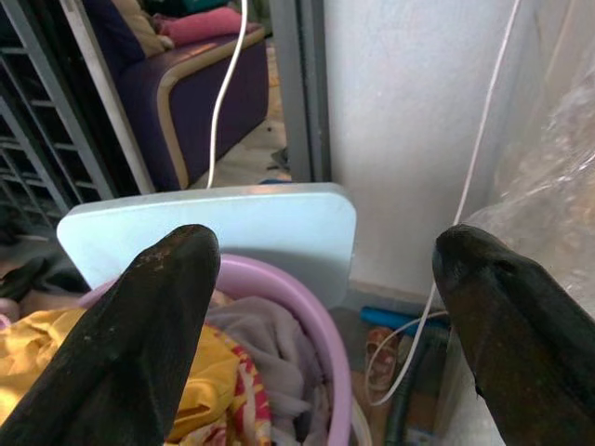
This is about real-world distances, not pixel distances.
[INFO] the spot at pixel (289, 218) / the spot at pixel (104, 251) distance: 23.5 centimeters
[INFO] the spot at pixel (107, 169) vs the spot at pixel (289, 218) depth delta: 70.6 centimeters
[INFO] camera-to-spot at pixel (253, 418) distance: 24.8 centimeters
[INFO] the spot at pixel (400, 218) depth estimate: 84.7 centimeters
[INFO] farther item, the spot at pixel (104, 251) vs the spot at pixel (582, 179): the spot at pixel (104, 251)
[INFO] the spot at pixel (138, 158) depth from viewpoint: 118.7 centimeters
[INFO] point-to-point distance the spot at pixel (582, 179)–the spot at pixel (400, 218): 70.4 centimeters
